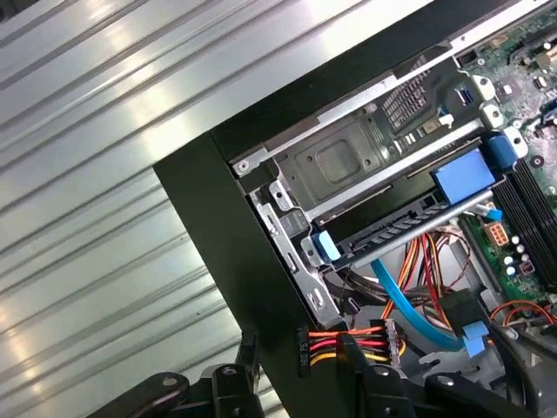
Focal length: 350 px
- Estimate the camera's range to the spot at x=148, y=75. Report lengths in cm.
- 36.0 centimeters
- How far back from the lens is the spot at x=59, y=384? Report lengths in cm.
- 37.3 centimeters
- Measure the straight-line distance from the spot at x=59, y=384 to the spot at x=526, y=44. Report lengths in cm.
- 58.1 centimeters
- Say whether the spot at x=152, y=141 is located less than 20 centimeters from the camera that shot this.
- no
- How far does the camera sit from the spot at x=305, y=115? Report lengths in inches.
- 6.9 inches
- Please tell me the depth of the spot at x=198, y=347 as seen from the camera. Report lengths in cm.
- 36.2 centimeters
